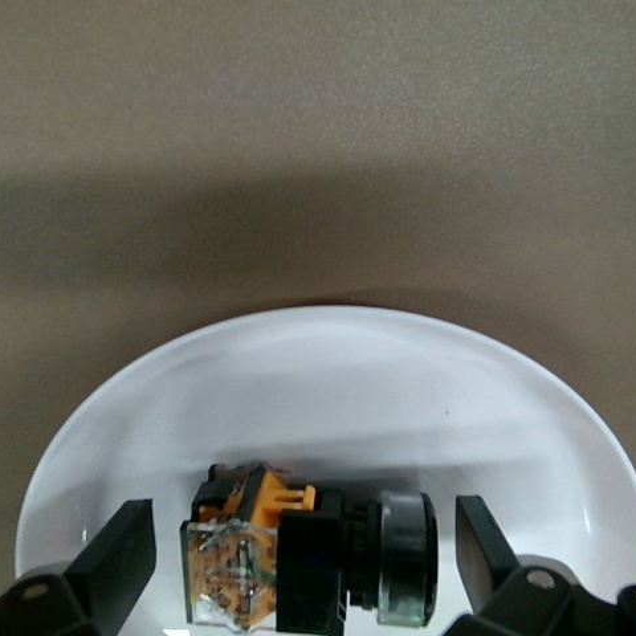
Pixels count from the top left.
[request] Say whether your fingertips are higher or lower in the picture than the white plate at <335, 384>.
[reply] Lower.
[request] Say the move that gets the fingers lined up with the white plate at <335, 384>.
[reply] 1.0 centimetres to the right, 4.3 centimetres up.
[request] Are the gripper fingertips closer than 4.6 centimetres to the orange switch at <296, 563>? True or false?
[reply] True.
